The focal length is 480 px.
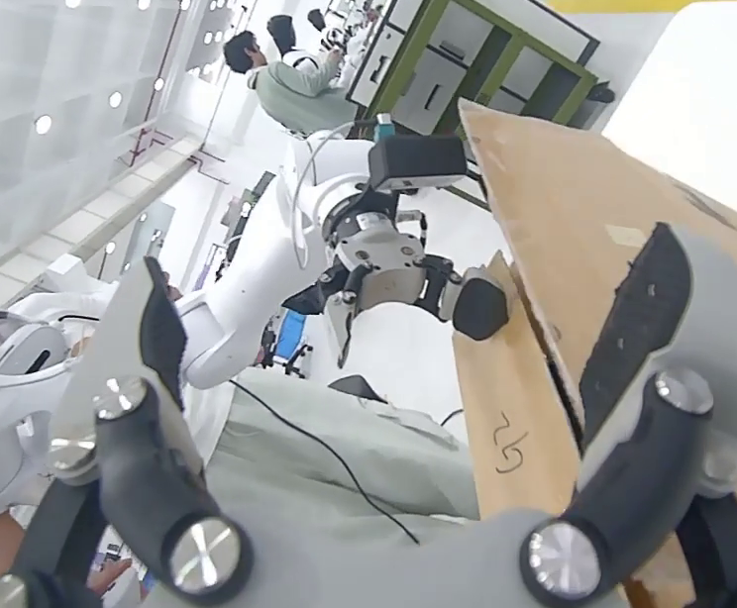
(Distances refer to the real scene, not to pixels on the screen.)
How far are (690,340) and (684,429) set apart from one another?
0.61 inches

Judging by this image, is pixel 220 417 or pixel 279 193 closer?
pixel 279 193

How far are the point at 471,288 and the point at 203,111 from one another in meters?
6.851

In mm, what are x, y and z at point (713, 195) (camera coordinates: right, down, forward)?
(326, -99, 405)

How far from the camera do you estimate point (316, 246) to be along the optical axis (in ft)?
1.617

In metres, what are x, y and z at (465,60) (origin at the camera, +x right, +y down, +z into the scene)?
(0.365, -0.954, 1.710)

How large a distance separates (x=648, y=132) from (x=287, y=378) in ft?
2.348

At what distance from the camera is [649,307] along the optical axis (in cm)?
8.4

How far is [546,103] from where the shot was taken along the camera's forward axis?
1.645 metres

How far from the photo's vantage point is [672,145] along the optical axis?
46.6cm

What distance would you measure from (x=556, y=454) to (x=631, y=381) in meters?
0.238

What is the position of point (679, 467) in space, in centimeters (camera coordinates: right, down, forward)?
(4.3, 2.3, 6.5)

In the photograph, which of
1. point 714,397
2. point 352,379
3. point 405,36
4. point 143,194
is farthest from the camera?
point 143,194

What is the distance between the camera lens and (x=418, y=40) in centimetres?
145.8

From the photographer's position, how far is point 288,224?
48.5cm

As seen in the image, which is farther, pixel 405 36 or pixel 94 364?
pixel 405 36

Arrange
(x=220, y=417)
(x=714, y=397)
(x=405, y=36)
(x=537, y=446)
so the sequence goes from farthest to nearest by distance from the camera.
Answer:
(x=405, y=36) → (x=220, y=417) → (x=537, y=446) → (x=714, y=397)

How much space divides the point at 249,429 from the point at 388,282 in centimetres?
53.1

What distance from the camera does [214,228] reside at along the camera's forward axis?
6.303 metres

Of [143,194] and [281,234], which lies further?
[143,194]

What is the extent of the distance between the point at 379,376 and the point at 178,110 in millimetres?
5441

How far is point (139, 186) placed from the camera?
615.4cm

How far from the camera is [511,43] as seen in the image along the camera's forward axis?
1492mm
